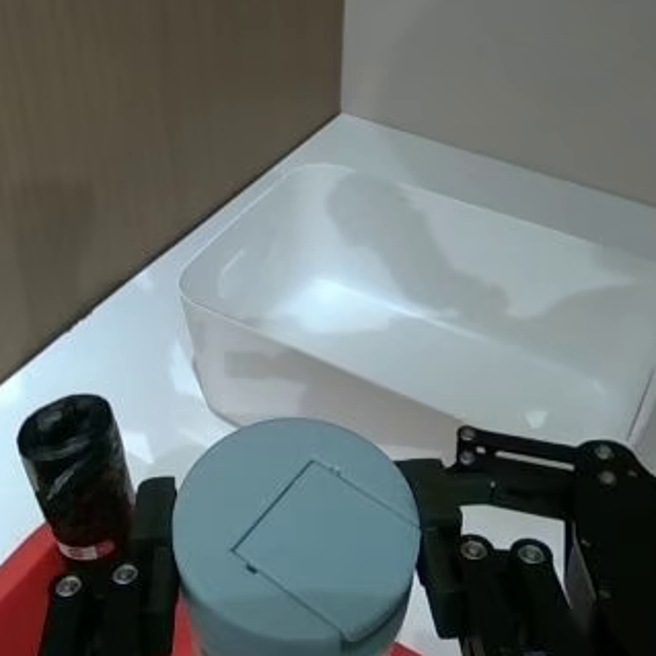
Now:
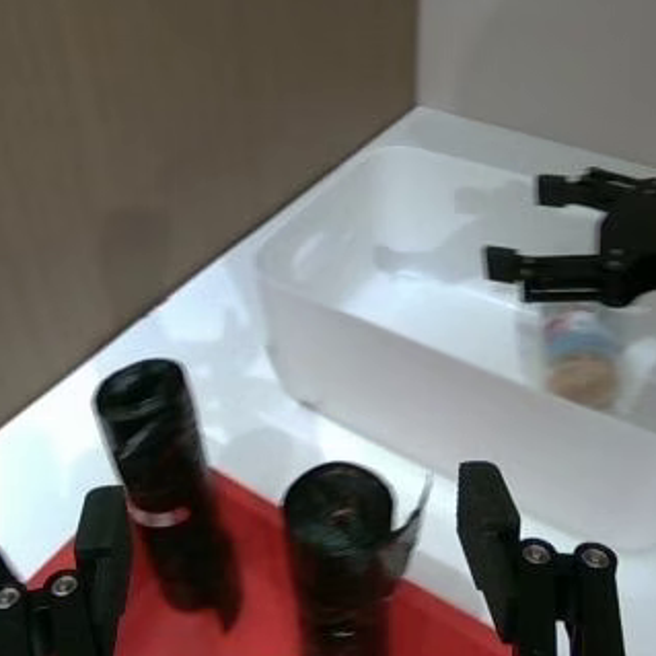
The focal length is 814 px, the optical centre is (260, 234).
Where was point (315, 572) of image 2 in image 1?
hidden
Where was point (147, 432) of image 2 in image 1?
[72, 472]
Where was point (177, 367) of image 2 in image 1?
[104, 402]
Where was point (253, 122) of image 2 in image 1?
[178, 133]
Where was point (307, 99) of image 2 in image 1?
[232, 110]
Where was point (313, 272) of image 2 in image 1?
[238, 288]
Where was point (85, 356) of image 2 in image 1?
[6, 373]
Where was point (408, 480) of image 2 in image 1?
hidden
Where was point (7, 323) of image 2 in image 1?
out of view
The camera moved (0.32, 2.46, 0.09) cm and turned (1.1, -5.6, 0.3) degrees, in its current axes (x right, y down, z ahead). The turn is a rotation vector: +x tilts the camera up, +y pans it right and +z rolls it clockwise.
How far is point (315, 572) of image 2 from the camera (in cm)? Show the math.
Same point in image 1: hidden, so can't triangulate
Estimated depth ≈ 32.3 cm
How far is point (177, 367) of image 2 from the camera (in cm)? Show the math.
Same point in image 1: (104, 402)
Lens distortion: small
With the camera's turn undone = (104, 402) rotated by (-1.1, 5.6, -0.3) degrees = (186, 417)
Disparity in y = 417 - 367 = 50 px
Pixels from centre = 417 - 234 = 183 px
Depth = (focal length × move down - pixels from centre × move ahead) / disparity = (814 × 2.46 - 183 × 0.09) / 50 = (2002.44 - 16.47) / 50 = 1985.97 / 50 = 39.7 cm
